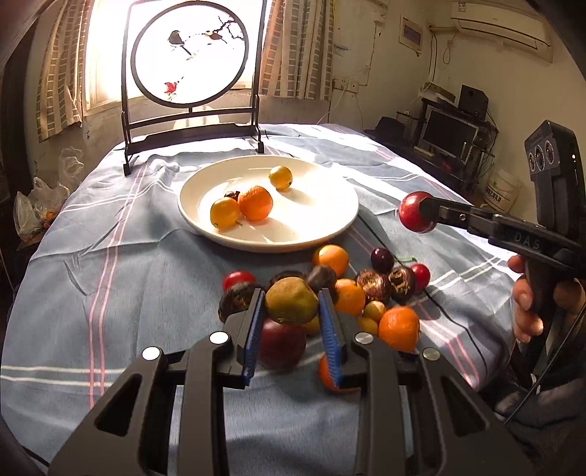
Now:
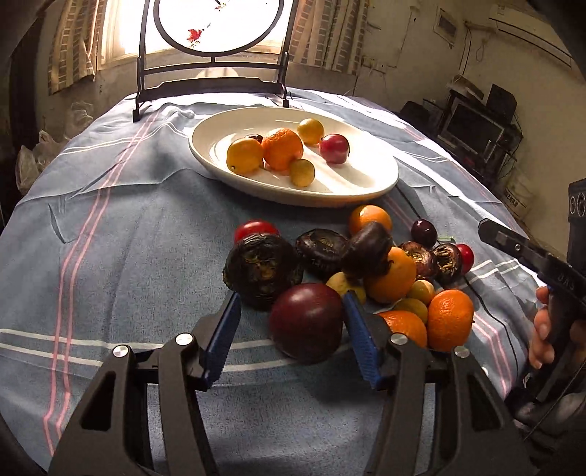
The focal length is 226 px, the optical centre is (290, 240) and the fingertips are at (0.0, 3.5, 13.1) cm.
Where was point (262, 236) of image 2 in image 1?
[244, 284]
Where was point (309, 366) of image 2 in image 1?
[283, 375]
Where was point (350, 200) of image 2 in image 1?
[313, 243]
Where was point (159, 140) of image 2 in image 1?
[152, 199]
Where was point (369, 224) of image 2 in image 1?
[316, 268]
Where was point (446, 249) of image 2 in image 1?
[399, 272]
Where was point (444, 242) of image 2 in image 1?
[402, 263]
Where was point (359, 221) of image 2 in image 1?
[318, 261]
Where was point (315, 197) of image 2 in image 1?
[282, 246]
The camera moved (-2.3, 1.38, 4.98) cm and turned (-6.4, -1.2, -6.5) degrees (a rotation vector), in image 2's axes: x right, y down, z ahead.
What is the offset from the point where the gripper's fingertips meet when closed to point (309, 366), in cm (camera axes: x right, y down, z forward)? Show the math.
In image 1: (283, 375)
Lens distortion: too large to triangulate
Depth by eye ~ 11.1 cm
Right of the camera ~ 1.0 cm
Down from the camera ~ 7.0 cm
Offset = (right, down, depth) - fingertips = (1.0, 7.0, 11.1) - (0.0, 3.5, 13.1) = (1.0, 3.5, -2.0) cm
Would closing now pinch that exact spot? no
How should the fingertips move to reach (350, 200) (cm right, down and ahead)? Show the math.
In image 1: (313, 243)
Lens distortion: too large to triangulate
Depth by eye ~ 17.9 cm
Right of the camera ~ 4.9 cm
Down from the camera ~ -3.3 cm
Offset = (right, down, depth) - fingertips = (4.9, -3.3, 17.9) - (0.0, 3.5, 13.1) = (4.9, -6.8, 4.8) cm
Would closing now pinch that exact spot? no
